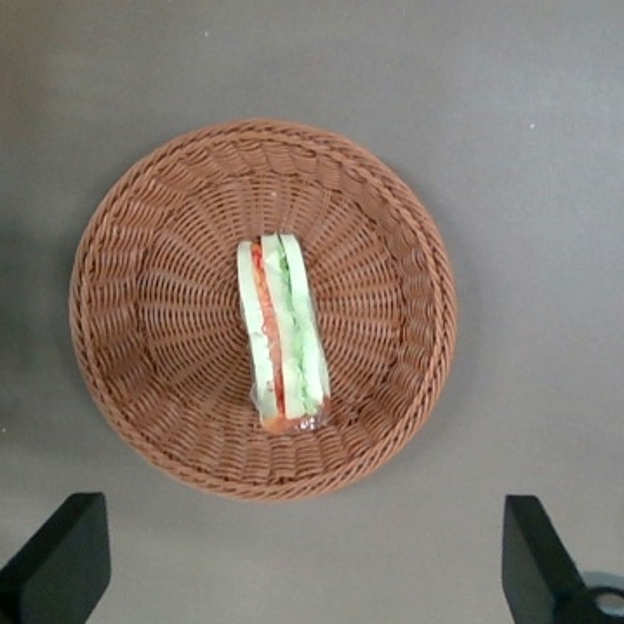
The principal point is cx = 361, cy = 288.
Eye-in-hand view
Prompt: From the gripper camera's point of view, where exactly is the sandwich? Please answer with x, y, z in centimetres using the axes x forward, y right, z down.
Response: [47.3, -5.4, 3.7]

